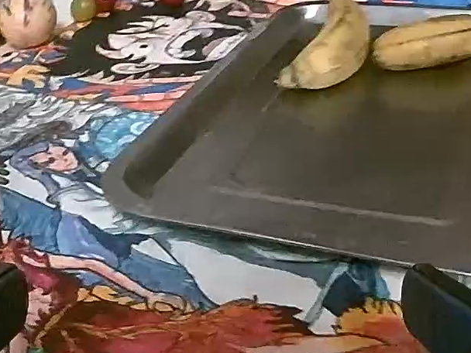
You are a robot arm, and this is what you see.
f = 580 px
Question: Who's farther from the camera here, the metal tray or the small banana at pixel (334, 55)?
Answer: The small banana lies farther out.

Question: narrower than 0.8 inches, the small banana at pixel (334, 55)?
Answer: no

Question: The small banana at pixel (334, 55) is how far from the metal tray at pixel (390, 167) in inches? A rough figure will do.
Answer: Somewhere around 4 inches.

